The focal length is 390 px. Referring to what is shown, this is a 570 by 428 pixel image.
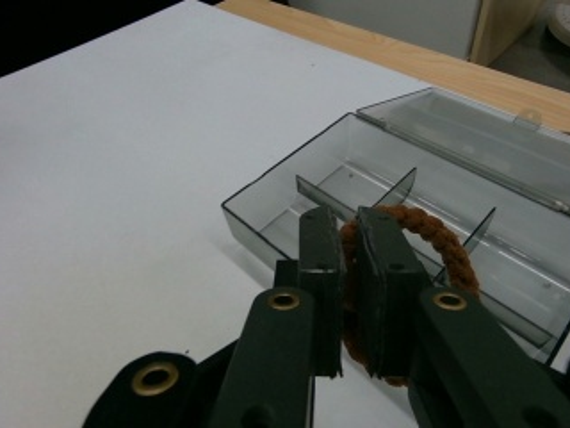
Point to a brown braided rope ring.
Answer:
(433, 241)

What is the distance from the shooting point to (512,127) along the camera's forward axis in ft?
1.02

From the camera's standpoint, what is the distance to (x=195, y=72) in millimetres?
441

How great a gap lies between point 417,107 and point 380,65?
0.14 m

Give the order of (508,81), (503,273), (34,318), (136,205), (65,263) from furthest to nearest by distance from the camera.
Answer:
(508,81), (136,205), (65,263), (34,318), (503,273)

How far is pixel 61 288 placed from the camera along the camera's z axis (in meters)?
0.27

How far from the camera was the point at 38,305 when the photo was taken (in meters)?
0.26

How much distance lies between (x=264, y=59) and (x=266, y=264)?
0.28 metres

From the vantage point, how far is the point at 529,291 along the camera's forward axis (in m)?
0.22

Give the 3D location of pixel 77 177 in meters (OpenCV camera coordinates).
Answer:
(-0.177, -0.031, 0.343)

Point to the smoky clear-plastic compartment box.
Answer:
(506, 170)

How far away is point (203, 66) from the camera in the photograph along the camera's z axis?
44.7cm

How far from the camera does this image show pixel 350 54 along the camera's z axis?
0.46 meters

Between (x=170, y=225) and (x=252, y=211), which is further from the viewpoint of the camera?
(x=170, y=225)

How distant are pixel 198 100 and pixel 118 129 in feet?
0.27

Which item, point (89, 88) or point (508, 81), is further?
point (89, 88)

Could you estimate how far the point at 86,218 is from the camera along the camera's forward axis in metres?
0.31

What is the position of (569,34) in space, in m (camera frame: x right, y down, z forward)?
(1.076, -0.680, 1.385)

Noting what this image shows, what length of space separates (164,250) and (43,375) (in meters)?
0.10
